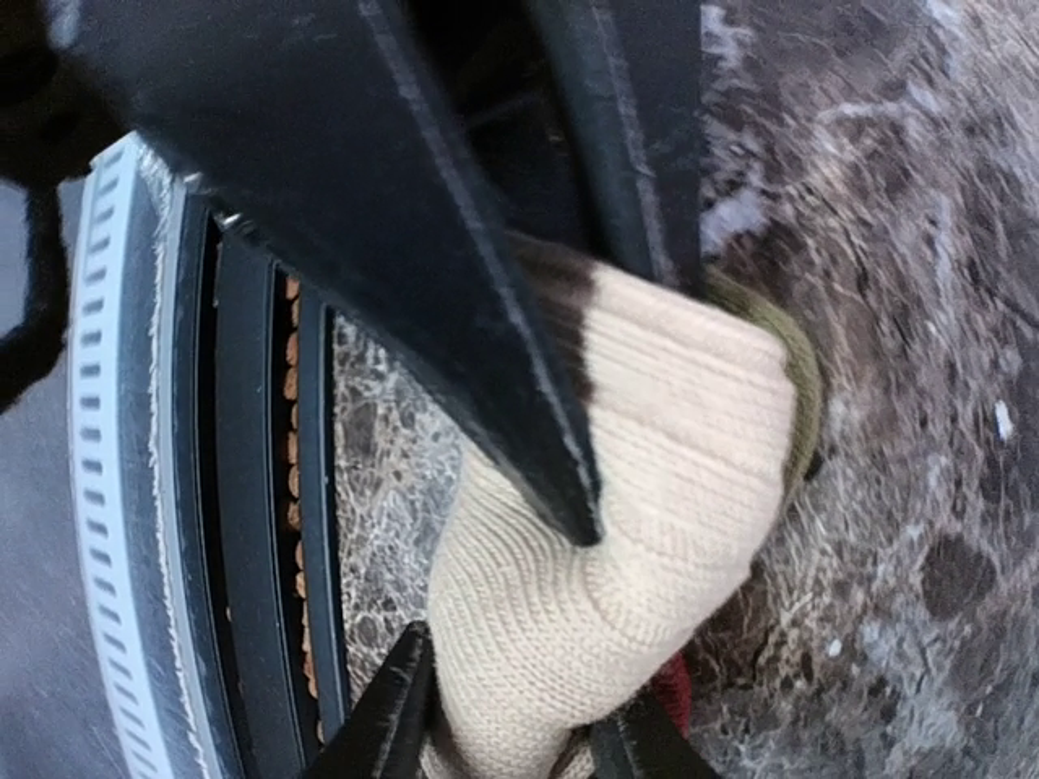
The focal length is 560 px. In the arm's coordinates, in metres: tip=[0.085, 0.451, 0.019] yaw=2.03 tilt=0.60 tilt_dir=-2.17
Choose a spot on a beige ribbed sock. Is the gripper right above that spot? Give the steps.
Beige ribbed sock: at (549, 628)
Going straight down, the gripper lands at: (506, 672)
Gap right in the image ≈ 0.014 m
Gap up in the image ≈ 0.020 m
Image right, in the arm's axes = (cos(yaw), sin(yaw)) = (cos(2.03), sin(2.03)) = (-0.443, 0.896)
Image up, in the arm's axes = (-sin(yaw), cos(yaw)) = (-0.896, -0.443)
Move = gap right × image right + gap up × image up = 0.014 × (-0.443, 0.896) + 0.020 × (-0.896, -0.443) = (-0.024, 0.004) m
Target = tip + move = (0.085, 0.451) + (-0.024, 0.004) = (0.061, 0.455) m
Distance to move = √((-0.024)² + 0.004²) = 0.024 m
Lined up (within 0.02 m)? 0.024 ≥ 0.02, so no
